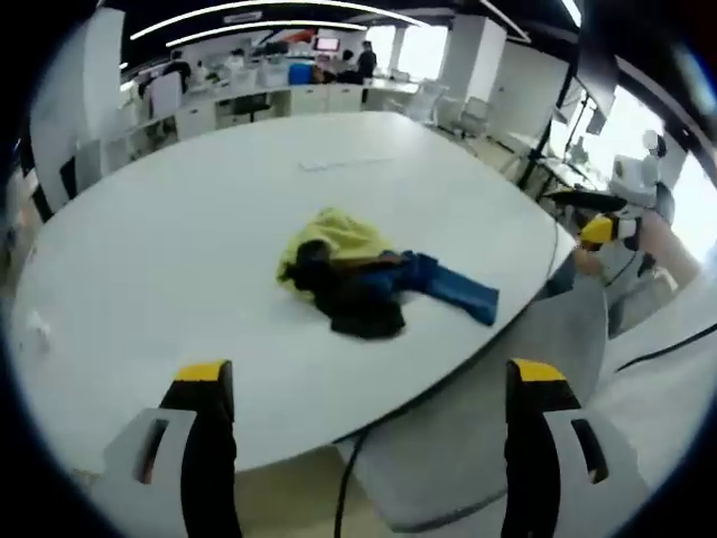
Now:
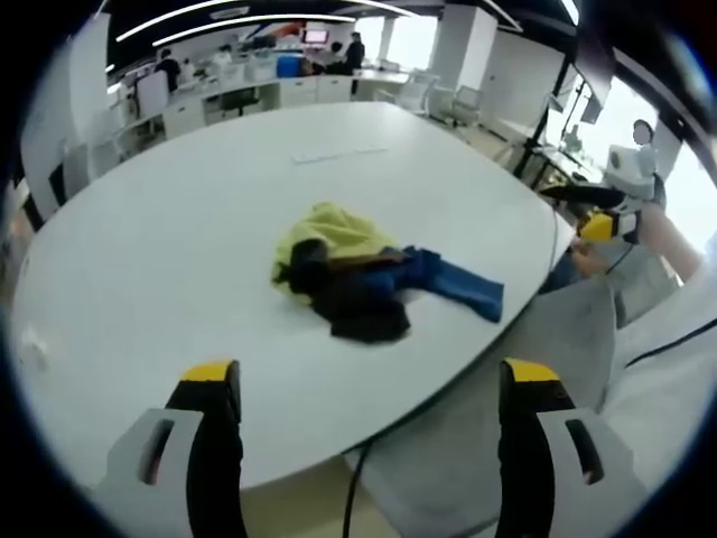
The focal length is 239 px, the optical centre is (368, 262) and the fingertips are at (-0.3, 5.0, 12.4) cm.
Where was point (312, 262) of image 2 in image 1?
[316, 262]
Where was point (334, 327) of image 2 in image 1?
[333, 324]
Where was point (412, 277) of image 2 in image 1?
[410, 280]
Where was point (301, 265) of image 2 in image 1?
[305, 264]
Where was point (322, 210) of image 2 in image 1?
[327, 214]
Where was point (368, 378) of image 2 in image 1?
[363, 372]
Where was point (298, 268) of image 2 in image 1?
[302, 267]
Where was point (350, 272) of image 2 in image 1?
[350, 273]
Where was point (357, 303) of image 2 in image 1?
[356, 302]
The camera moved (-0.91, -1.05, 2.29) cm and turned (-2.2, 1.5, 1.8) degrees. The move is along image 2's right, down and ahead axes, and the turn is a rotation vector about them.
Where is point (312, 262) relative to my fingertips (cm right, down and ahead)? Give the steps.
In image 1: (316, 262)
Lens distortion: small
Corrected for the turn = (316, 262) rotated by (2.2, -1.5, -1.8) degrees = (309, 255)
Disparity in y = 255 - 262 = -7 px, too small to triangulate
Depth ~ 27.0 cm
Right of the camera = (x - centre x) * depth / focal length = (312 - 368) * 27.0 / 239 = -6.3 cm
Down from the camera = (y - centre y) * depth / focal length = (262 - 262) * 27.0 / 239 = 0.0 cm
From the fingertips = (right, down, depth) - fingertips = (-6.3, 0.0, 27.0) - (-0.3, 5.0, 12.4) = (-6.0, -5.0, 14.6) cm
Would closing now pinch that exact spot? no
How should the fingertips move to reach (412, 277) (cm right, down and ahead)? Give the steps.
In image 1: (410, 280)
Lens distortion: small
Corrected for the turn = (410, 280) rotated by (2.2, -1.5, -1.8) degrees = (404, 270)
Disparity in x = 404 - 412 = -8 px, too small to triangulate
Depth ~ 33.1 cm
Right of the camera ~ 6.3 cm
Down from the camera ~ 2.1 cm
From the fingertips = (right, down, depth) - fingertips = (6.3, 2.1, 33.1) - (-0.3, 5.0, 12.4) = (6.6, -2.9, 20.7) cm
Would closing now pinch that exact spot? no
